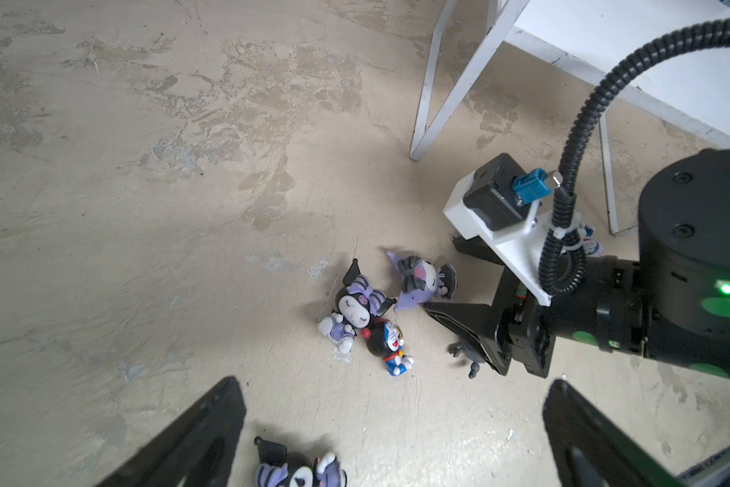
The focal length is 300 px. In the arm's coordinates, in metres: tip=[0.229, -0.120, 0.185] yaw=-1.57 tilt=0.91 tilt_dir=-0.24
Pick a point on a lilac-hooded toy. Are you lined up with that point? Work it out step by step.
Lilac-hooded toy: at (428, 281)
Where the gripper would land if lowered vertically: (335, 379)
Gap right in the picture ≈ 0.071 m
Gap up in the picture ≈ 0.071 m
Picture right, in the arm's axes = (cos(yaw), sin(yaw)) = (cos(-1.57), sin(-1.57)) = (0.001, -1.000)
Picture up, in the arm's axes = (-sin(yaw), cos(yaw)) = (1.000, 0.001)
Move = gap right × picture right + gap up × picture up = 0.071 × (0.001, -1.000) + 0.071 × (1.000, 0.001) = (0.071, -0.071) m
New position = tip + move = (0.229, -0.120) + (0.071, -0.071) = (0.300, -0.191) m
Distance to move = √(0.071² + (-0.071)²) = 0.100 m
Lined up (within 0.02 m)? 0.100 ≥ 0.02, so no
